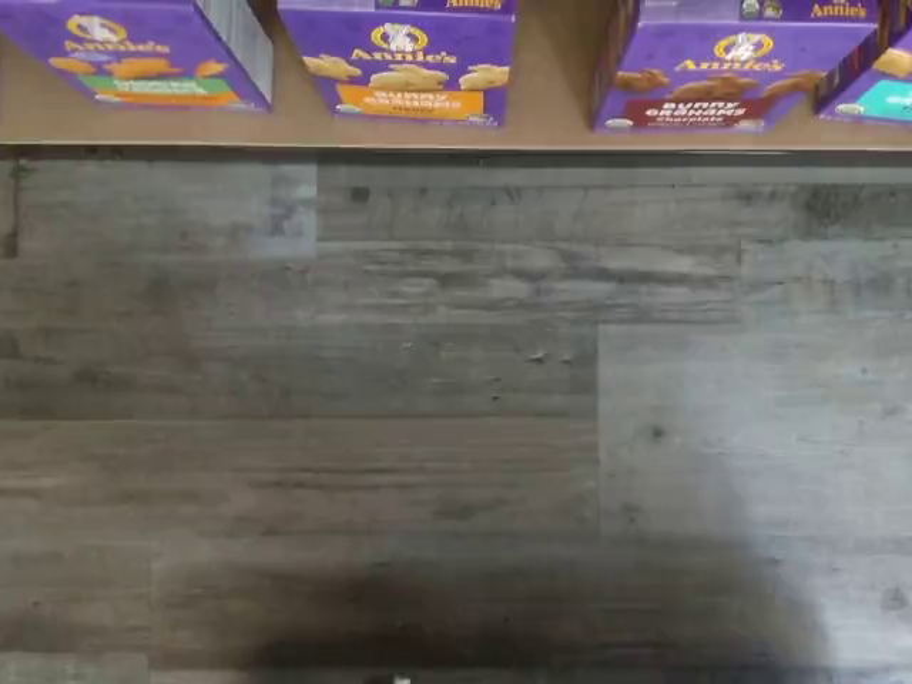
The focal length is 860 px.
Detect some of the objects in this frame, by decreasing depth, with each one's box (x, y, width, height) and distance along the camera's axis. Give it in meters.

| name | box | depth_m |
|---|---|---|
| purple cracker box | [818, 0, 94, 124] | 0.612 |
| purple cracker box | [0, 0, 274, 110] | 0.566 |
| purple cracker box | [279, 0, 237, 125] | 0.552 |
| purple cracker box | [594, 0, 284, 133] | 0.545 |

